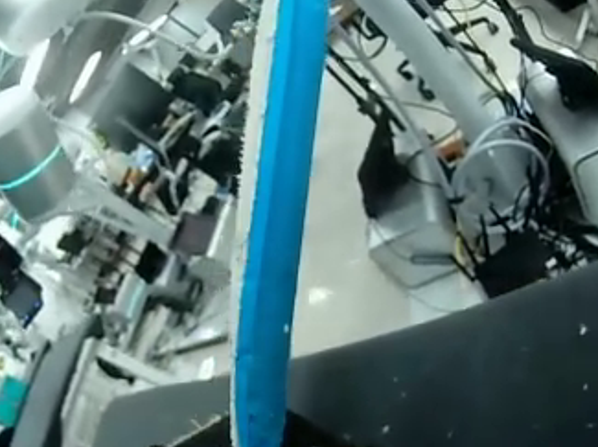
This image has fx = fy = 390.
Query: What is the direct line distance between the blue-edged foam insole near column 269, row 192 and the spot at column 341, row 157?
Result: around 83.6 inches
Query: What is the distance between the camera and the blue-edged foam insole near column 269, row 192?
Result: around 2.6 inches
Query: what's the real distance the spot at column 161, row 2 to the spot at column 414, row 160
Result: around 202.0 inches
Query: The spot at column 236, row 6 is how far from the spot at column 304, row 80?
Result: around 171.9 inches
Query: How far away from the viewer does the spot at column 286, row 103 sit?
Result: around 2.6 inches
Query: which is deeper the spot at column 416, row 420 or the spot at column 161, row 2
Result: the spot at column 161, row 2
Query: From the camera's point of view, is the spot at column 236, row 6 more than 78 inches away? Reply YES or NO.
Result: YES
